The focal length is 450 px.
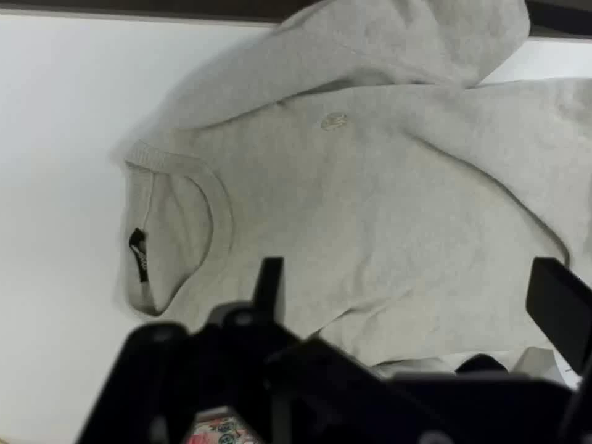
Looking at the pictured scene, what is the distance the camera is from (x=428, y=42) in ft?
1.137

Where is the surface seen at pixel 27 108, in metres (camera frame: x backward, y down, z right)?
(-0.336, -0.081, -0.192)

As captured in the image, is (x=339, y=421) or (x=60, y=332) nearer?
(x=339, y=421)

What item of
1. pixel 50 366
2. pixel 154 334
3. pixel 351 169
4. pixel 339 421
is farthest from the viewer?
pixel 50 366

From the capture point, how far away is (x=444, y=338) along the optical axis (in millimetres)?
504

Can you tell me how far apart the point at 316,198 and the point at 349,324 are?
149mm

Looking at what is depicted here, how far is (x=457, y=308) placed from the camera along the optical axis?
0.486 meters

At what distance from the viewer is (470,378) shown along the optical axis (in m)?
0.094

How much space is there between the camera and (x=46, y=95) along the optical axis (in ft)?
1.096

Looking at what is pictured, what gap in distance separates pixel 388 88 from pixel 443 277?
0.208 m

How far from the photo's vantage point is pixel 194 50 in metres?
0.334

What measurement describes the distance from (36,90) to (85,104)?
0.032m

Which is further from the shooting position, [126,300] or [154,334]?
[126,300]

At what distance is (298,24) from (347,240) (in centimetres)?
19.2

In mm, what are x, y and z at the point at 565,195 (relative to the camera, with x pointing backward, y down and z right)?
(-426, -26, 262)

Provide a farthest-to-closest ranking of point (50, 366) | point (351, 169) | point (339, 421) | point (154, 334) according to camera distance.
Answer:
point (50, 366) > point (351, 169) > point (154, 334) > point (339, 421)

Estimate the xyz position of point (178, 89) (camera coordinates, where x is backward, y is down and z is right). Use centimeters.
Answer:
(-34.8, -10.0, -8.8)

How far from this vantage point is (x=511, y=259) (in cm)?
46.4

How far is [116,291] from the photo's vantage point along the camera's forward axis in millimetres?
431

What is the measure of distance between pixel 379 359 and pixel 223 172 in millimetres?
277

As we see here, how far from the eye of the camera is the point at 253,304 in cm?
12.4

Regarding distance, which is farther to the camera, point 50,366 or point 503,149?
point 50,366

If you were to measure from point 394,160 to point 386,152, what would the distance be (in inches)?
0.44
